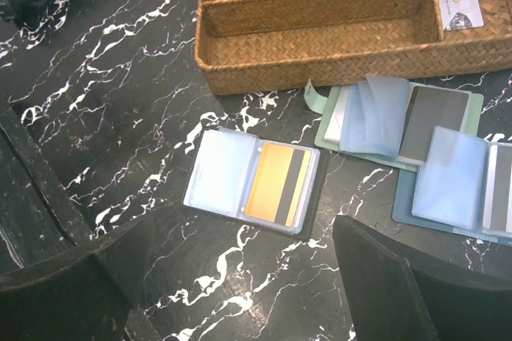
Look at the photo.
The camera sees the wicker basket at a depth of 16 inches.
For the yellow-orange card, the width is 2 inches.
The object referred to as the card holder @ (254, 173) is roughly 6 inches long.
